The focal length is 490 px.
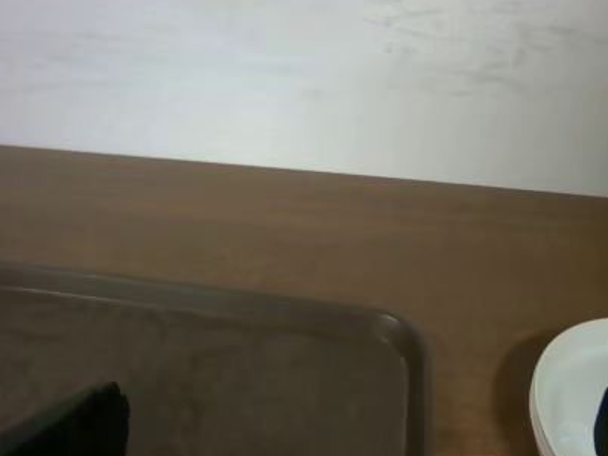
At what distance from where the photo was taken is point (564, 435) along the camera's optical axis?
0.27 metres

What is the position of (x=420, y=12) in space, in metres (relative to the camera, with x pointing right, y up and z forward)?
(0.129, 0.238, 0.532)

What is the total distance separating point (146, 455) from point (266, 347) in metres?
0.10

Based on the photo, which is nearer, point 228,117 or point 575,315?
point 575,315

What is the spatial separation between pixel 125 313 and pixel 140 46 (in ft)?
1.16

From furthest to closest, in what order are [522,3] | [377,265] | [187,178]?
[187,178], [522,3], [377,265]

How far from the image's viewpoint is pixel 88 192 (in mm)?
583

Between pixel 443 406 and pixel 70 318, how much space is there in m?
0.28

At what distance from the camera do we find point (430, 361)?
1.052 ft

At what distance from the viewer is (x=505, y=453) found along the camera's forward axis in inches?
10.72

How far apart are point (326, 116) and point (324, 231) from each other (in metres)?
0.17

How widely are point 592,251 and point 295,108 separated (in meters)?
0.37

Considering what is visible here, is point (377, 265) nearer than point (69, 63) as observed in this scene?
Yes

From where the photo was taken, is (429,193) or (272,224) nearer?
(272,224)

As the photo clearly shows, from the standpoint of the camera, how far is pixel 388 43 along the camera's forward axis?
0.55 m

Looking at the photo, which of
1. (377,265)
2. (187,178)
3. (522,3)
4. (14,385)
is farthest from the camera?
(187,178)

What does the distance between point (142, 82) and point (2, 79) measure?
177 mm

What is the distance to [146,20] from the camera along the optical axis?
585mm

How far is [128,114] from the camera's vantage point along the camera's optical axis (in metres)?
0.64

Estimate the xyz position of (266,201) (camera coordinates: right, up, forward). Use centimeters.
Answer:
(-4.0, 3.0, 56.1)

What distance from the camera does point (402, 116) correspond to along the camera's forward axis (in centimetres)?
58.8

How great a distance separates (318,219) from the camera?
1.721ft

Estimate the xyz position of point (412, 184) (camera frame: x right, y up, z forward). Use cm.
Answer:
(13.7, 5.4, 60.7)
